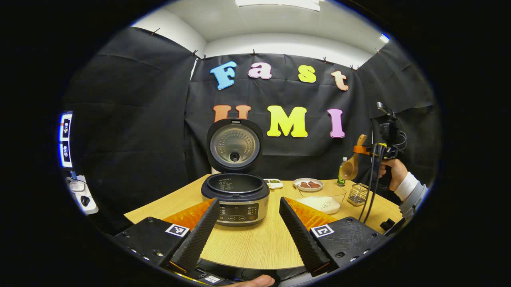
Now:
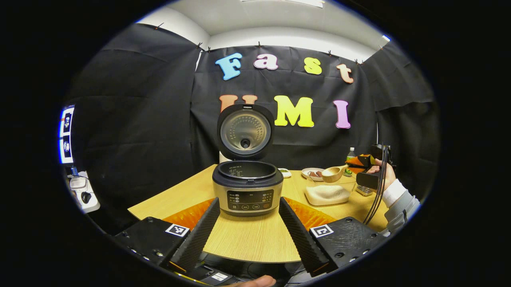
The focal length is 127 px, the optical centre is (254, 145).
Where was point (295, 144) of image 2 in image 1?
[287, 154]
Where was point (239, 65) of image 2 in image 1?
[233, 74]
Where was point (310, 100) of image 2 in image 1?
[304, 110]
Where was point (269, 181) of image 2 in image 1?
[255, 195]
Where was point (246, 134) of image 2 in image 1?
[235, 148]
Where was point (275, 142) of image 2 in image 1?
[268, 154]
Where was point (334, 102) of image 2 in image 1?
[329, 111]
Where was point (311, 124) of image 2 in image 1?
[305, 134]
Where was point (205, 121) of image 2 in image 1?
[199, 132]
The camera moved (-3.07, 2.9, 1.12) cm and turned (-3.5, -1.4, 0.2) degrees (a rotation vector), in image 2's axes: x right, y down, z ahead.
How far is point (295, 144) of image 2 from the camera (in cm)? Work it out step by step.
In image 1: (287, 154)
Lens distortion: small
With the camera's turn undone = (287, 154) rotated by (3.5, 1.4, -0.2) degrees = (290, 146)
Parallax in x = 290 − 295 = -5 px, too small to triangulate
Depth by eye ≈ 94.5 cm
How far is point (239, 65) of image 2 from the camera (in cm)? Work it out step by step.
In image 1: (233, 74)
Lens distortion: too large to triangulate
Depth by eye ≈ 92.9 cm
